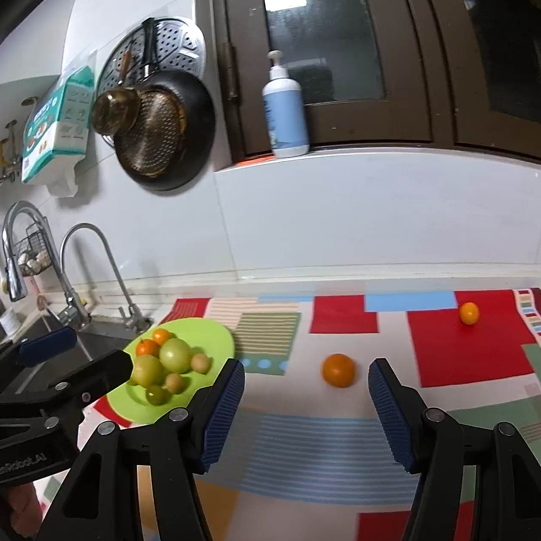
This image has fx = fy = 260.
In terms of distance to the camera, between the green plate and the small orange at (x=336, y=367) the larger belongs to the green plate.
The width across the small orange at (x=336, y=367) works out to 4 cm.
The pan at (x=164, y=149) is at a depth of 33 cm.
